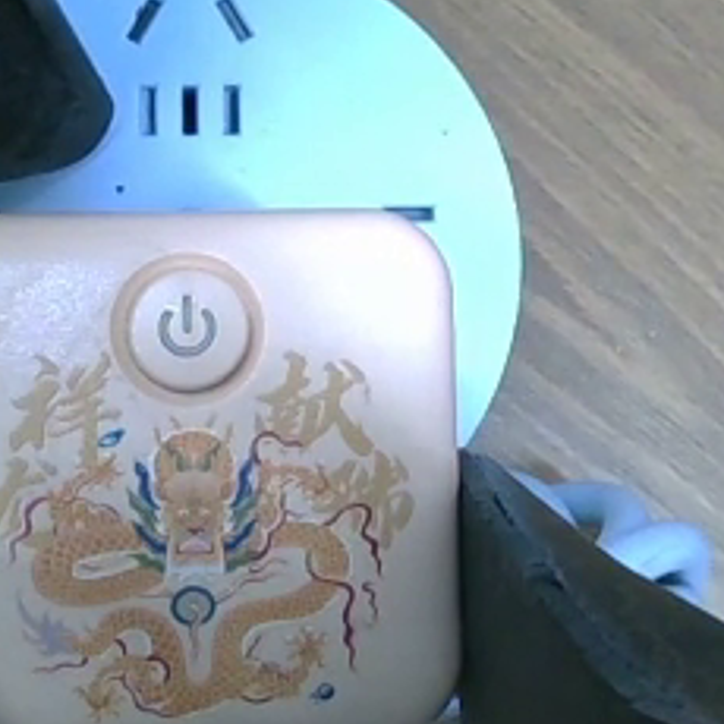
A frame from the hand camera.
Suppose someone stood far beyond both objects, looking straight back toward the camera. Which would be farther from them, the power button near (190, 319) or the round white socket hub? the power button
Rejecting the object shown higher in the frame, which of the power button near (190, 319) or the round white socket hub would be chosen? the power button
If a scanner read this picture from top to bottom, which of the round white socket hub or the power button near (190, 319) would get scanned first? the round white socket hub
